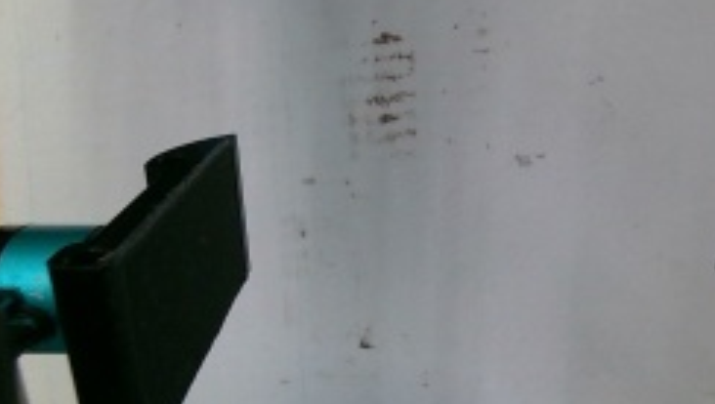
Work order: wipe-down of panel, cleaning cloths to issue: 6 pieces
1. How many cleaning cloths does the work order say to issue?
The work order says to issue 6 pieces.
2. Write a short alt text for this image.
A black gripper part with a teal piece behind it, in front of a pale grey surface with dark brownish marks.
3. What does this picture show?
It shows a pale grey surface with scattered dark and brownish marks, and a black angular part joined to a shiny teal piece at the left.
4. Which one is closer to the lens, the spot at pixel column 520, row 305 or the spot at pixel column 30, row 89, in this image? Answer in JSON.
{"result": "spot at pixel column 520, row 305"}
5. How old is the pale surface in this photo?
Can't tell from the photo.
